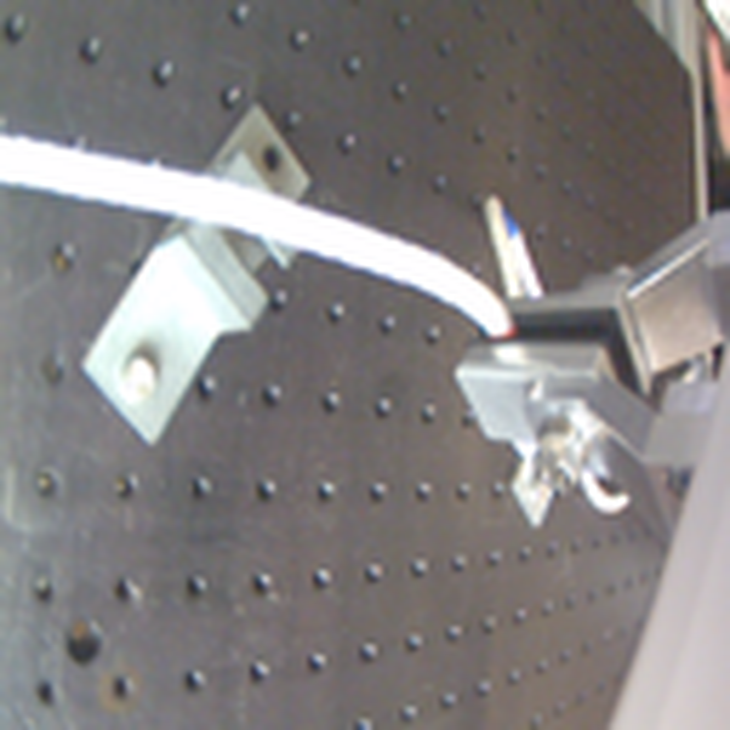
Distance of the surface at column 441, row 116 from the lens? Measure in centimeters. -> 25.8 centimeters
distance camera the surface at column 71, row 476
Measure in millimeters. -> 164 millimeters
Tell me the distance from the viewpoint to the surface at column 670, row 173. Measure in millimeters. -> 405 millimeters
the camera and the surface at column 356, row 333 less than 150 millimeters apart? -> nope
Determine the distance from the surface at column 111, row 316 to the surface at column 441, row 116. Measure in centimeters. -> 15.7 centimeters
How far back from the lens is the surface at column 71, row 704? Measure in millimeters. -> 162 millimeters
